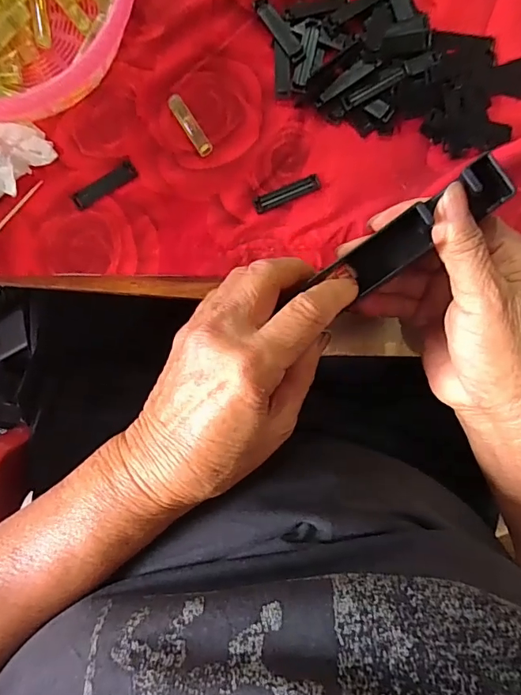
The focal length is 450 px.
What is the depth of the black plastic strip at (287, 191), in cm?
30.1
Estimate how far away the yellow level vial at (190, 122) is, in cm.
29.5
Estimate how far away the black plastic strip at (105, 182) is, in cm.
29.7
